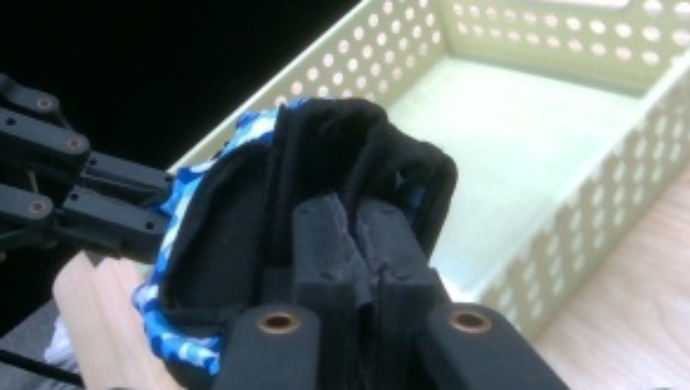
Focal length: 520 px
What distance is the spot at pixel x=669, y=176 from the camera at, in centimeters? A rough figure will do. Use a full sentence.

The spot at pixel x=669, y=176 appears at a camera distance of 27 centimetres.

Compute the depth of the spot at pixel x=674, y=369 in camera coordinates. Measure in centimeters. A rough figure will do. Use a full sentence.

Measured from the camera, the spot at pixel x=674, y=369 is 22 centimetres away.

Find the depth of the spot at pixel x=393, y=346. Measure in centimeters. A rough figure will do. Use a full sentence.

The picture puts the spot at pixel x=393, y=346 at a depth of 8 centimetres.

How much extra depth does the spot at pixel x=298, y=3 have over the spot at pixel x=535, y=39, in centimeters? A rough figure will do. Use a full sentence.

The additional distance from the camera to the spot at pixel x=298, y=3, beyond the spot at pixel x=535, y=39, is 69 centimetres.

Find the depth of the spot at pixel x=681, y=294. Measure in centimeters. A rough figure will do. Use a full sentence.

The z-distance from the camera to the spot at pixel x=681, y=294 is 24 centimetres.

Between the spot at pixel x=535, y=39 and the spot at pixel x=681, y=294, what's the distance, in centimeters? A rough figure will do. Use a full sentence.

A straight line from the spot at pixel x=535, y=39 to the spot at pixel x=681, y=294 would be 19 centimetres long.

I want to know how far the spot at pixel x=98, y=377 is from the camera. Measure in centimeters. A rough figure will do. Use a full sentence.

The distance from the camera to the spot at pixel x=98, y=377 comes out to 34 centimetres.

